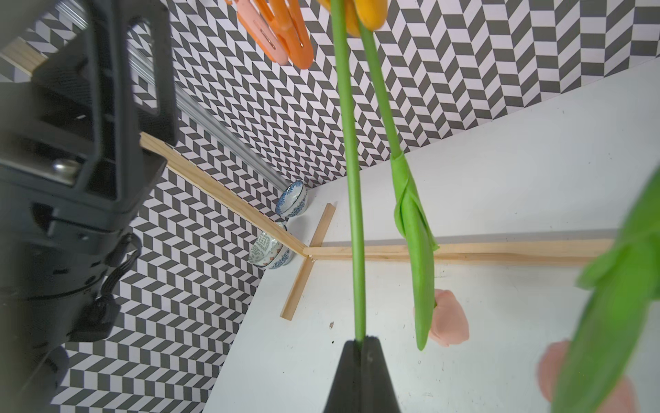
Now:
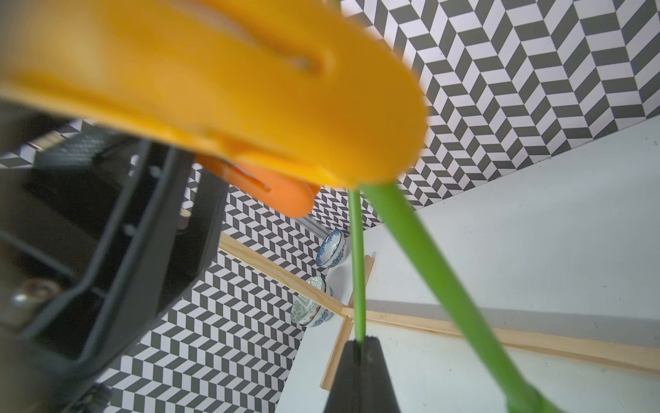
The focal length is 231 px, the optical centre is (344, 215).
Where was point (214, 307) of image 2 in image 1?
[161, 248]
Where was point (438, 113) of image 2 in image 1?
[409, 63]
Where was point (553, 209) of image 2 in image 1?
[490, 158]
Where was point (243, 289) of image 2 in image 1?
[195, 233]
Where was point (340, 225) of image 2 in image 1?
[301, 178]
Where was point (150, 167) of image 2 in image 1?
moved
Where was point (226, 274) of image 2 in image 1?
[174, 215]
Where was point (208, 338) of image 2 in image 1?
[155, 279]
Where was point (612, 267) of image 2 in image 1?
[525, 198]
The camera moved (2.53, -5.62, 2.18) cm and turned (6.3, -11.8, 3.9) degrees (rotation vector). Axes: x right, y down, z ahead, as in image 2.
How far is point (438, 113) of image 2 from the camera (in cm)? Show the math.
In image 1: (409, 63)
Lens distortion: small, but non-square pixels can throw off triangulation
Depth by eye ≈ 36.3 cm
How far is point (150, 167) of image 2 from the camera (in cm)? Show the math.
In image 1: it moved, so can't triangulate
Depth by eye ≈ 6.4 cm
